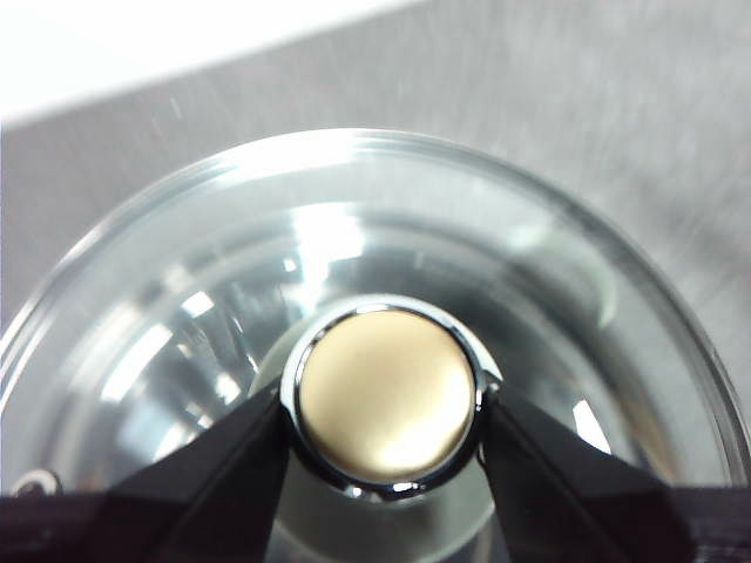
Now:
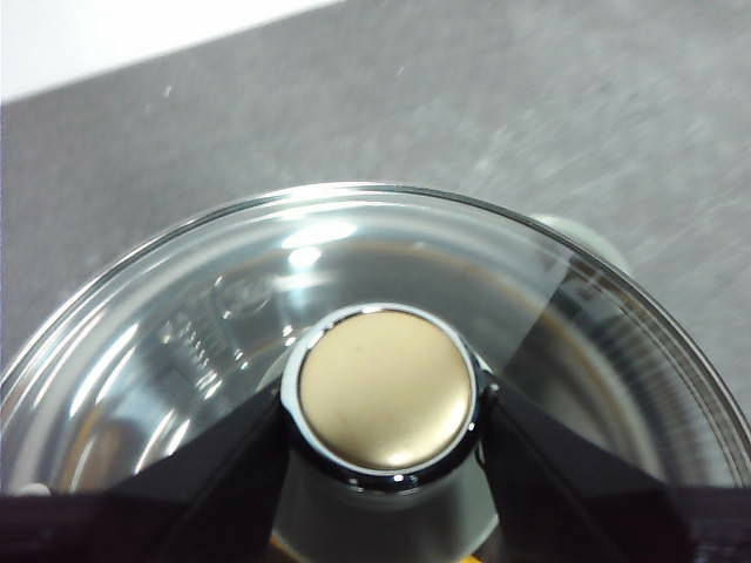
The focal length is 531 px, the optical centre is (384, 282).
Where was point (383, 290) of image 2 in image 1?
hidden
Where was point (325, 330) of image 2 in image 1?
moved
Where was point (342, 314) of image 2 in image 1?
moved
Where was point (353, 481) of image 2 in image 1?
moved
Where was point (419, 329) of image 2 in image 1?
moved
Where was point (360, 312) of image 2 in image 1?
moved
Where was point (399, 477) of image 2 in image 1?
moved
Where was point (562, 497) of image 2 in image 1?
on the gripper
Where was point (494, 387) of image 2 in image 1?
on the gripper
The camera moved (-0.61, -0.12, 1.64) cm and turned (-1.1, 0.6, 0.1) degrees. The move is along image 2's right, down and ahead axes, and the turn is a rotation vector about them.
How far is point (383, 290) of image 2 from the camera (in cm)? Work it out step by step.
Same point in image 1: hidden, so can't triangulate
Depth ≈ 22.7 cm
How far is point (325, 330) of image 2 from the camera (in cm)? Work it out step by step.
Same point in image 1: it moved, so can't triangulate
Depth ≈ 11.6 cm
